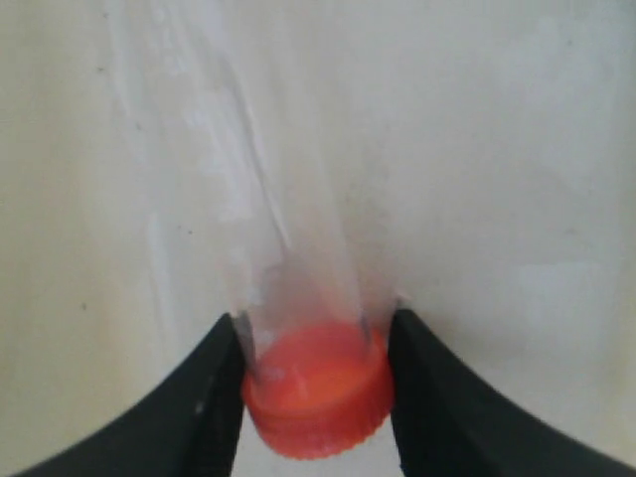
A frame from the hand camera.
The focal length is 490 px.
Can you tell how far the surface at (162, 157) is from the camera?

10.9 cm.

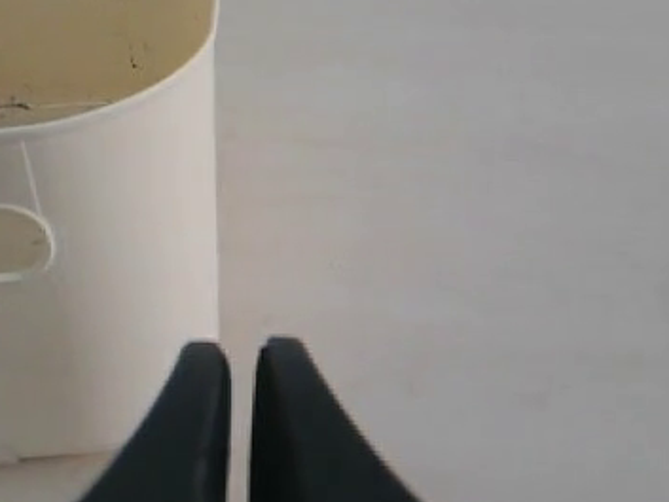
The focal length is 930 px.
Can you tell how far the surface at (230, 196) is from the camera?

43.5 cm.

